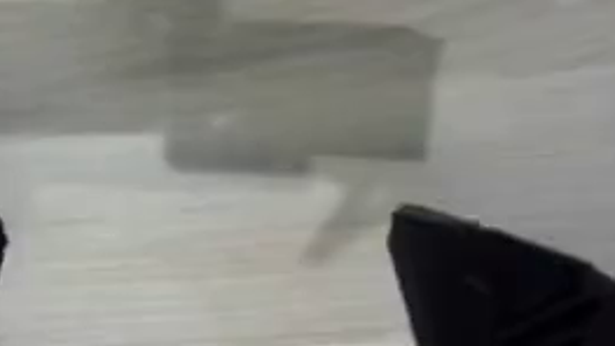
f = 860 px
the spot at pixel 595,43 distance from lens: 23.1 cm
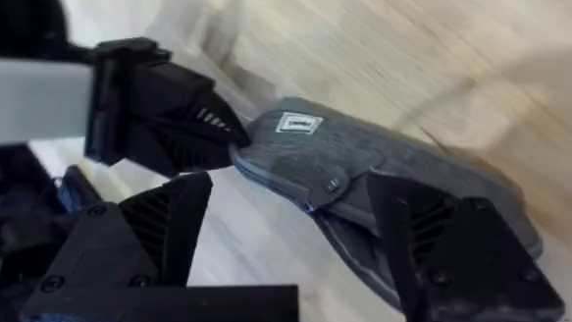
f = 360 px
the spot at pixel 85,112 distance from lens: 28.5 cm
